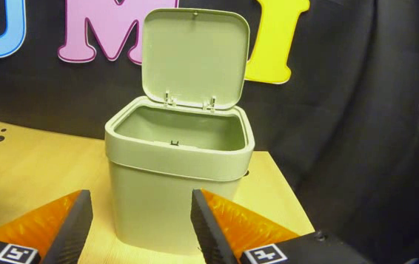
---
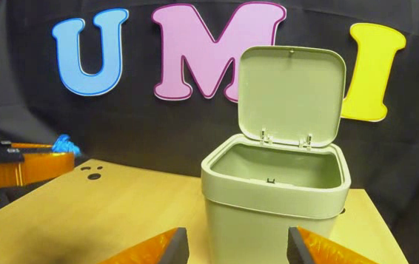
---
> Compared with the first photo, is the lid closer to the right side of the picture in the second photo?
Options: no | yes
yes
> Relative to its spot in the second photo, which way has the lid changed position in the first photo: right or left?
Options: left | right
left
